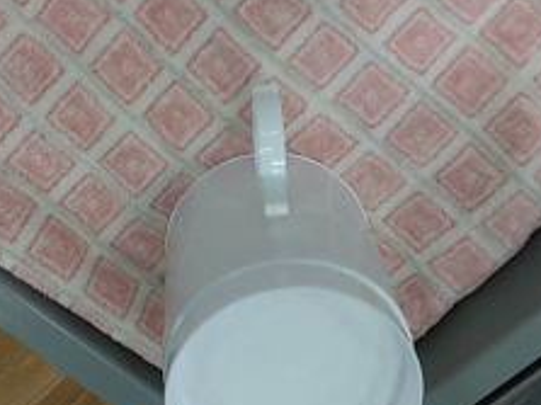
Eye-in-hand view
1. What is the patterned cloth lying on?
The cloth is lying on a grey surface.
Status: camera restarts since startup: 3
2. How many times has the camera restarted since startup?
The camera has restarted 3 times since startup.
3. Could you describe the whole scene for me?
A pale, whitish mug with a handle is seen close up against a cloth with pink diamond shapes on a light background. The cloth lies over a grey surface, and a bit of wood-coloured surface shows in the lower left corner.
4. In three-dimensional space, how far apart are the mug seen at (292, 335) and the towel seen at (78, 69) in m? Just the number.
0.111
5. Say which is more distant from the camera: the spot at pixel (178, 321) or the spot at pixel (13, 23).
spot at pixel (13, 23)
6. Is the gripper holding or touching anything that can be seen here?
No gripper fingers are clearly visible.
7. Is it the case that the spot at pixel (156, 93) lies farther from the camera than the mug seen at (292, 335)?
Yep
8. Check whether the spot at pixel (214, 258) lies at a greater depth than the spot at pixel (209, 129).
Nope
